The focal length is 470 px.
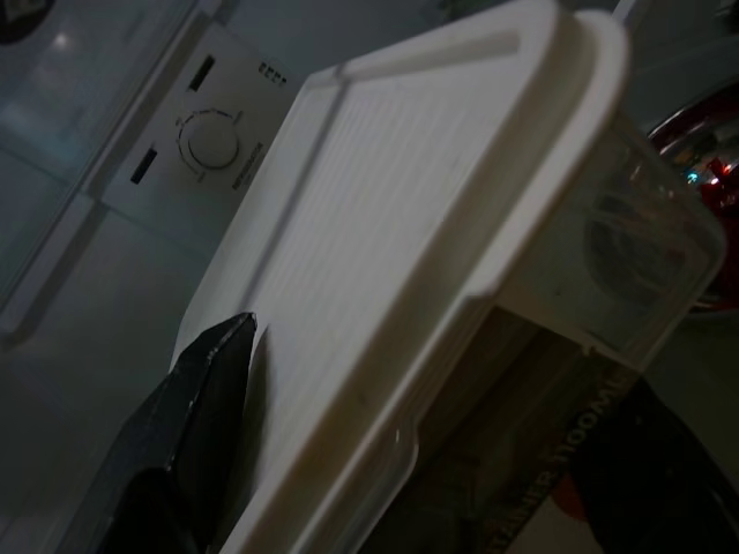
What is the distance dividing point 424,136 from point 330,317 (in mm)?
38

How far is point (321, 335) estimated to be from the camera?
0.082m

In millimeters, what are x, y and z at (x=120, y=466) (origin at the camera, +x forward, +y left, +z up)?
(64, 35, -26)

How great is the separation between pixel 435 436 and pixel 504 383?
0.012m

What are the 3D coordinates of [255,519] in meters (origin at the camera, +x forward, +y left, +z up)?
(0.067, 0.017, -0.035)

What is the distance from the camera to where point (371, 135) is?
0.373ft

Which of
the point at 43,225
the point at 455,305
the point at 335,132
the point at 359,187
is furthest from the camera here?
the point at 43,225

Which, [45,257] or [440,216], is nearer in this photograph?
[440,216]

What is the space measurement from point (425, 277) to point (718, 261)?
0.047 meters

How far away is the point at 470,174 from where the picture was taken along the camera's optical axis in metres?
0.066

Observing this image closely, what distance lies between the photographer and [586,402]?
0.232ft

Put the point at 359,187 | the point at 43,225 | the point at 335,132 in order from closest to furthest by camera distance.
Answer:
the point at 359,187, the point at 335,132, the point at 43,225

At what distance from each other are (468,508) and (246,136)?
343 mm

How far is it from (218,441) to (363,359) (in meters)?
0.031

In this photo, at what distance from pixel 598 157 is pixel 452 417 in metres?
0.041

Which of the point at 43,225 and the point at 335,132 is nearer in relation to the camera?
the point at 335,132

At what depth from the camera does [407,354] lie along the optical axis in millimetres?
65

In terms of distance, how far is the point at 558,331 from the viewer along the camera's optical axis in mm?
66

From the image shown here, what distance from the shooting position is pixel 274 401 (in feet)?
0.285

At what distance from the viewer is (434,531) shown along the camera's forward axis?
0.072 m

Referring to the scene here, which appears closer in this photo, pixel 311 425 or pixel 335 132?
pixel 311 425

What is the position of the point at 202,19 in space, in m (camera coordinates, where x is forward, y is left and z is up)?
(0.347, 0.128, 0.191)

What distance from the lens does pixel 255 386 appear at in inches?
3.93
